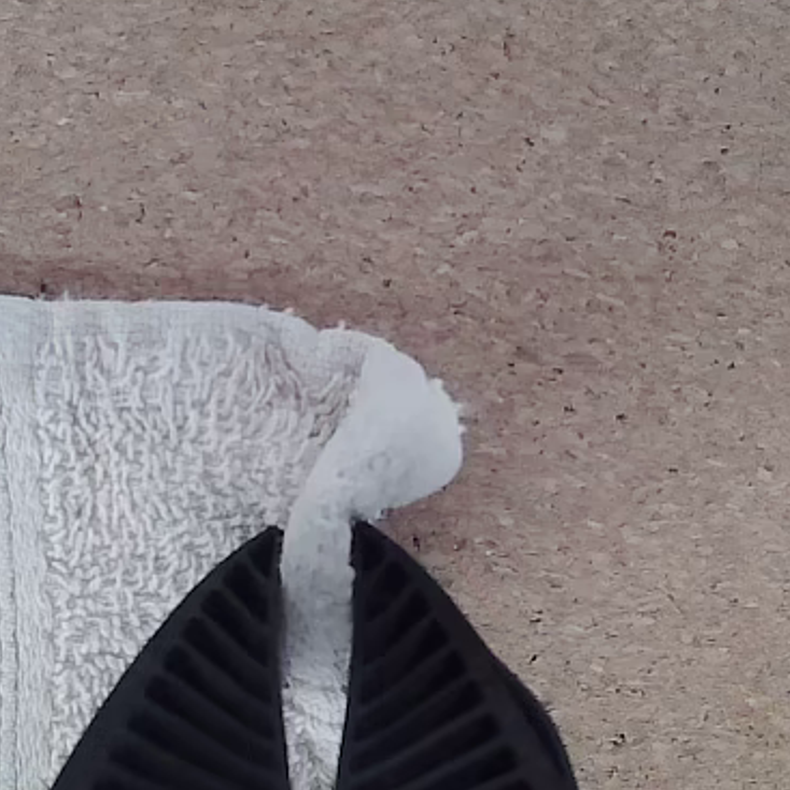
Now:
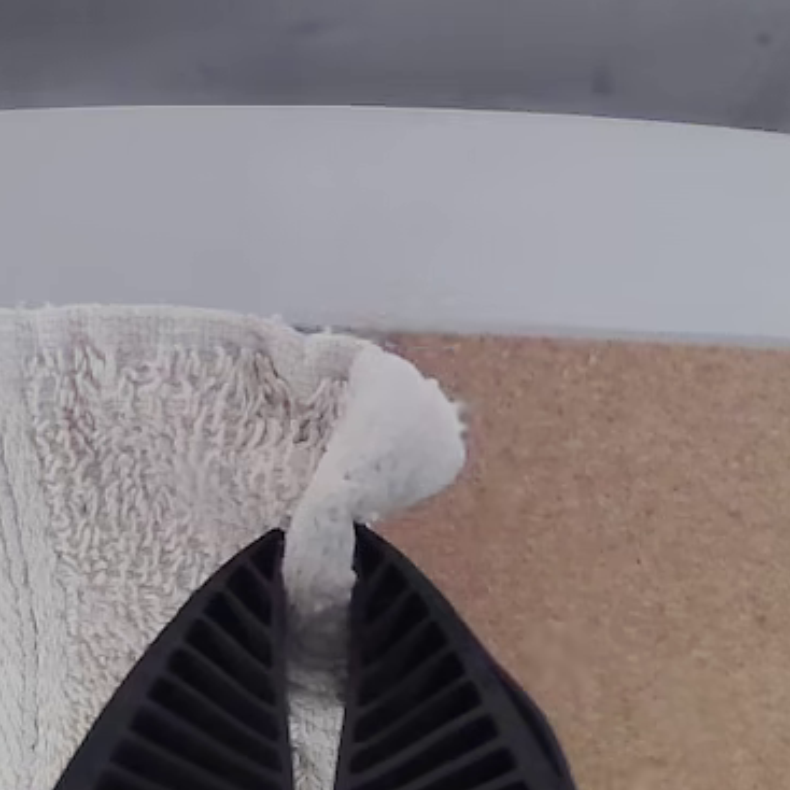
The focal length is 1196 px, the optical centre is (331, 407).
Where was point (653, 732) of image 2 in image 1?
out of view
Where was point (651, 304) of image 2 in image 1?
out of view
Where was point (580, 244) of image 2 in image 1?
out of view
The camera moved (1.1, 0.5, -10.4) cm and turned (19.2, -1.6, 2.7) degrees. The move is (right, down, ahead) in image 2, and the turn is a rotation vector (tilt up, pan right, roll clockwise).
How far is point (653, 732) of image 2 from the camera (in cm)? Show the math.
Match in image 1: out of view, so can't triangulate
Depth by eye ≈ 21.1 cm
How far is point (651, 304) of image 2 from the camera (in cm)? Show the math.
Match in image 1: out of view, so can't triangulate
Depth by eye ≈ 24.2 cm
